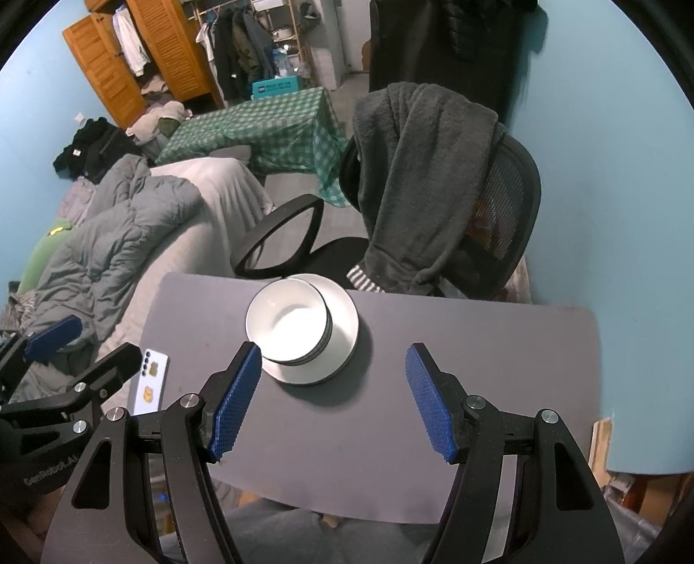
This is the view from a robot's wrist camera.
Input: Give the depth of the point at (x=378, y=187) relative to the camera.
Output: 550 millimetres.
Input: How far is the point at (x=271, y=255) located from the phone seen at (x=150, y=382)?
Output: 973 millimetres.
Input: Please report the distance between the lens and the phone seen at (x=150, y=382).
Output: 414 millimetres.
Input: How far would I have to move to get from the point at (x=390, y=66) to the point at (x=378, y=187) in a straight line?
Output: 563 millimetres.
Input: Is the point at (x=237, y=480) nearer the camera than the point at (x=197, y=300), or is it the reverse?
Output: The point at (x=237, y=480).
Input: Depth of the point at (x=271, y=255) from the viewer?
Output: 1328 millimetres.
